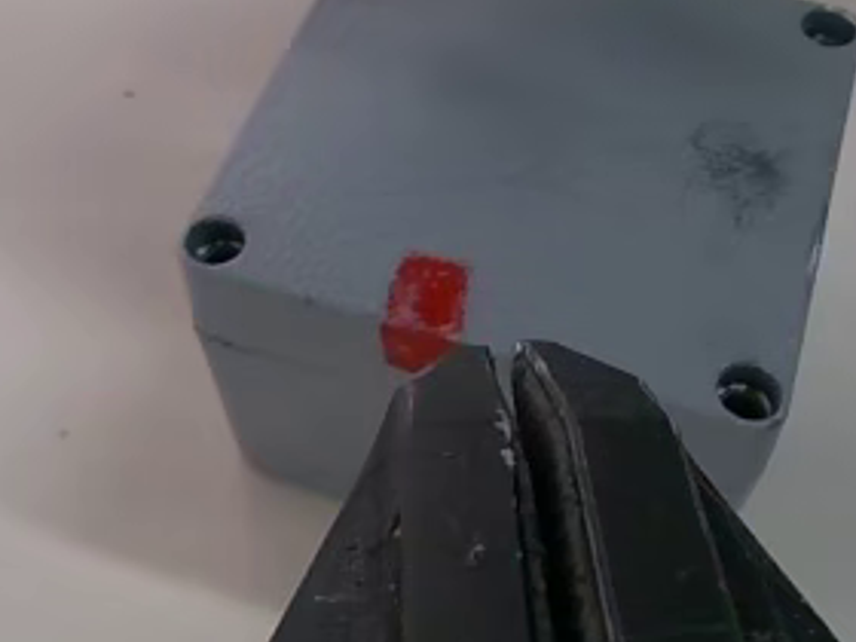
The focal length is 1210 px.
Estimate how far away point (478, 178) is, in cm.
16.0
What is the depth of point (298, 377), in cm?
16.7
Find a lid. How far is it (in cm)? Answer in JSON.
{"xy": [542, 139], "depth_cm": 16.3}
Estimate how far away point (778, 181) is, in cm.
15.7
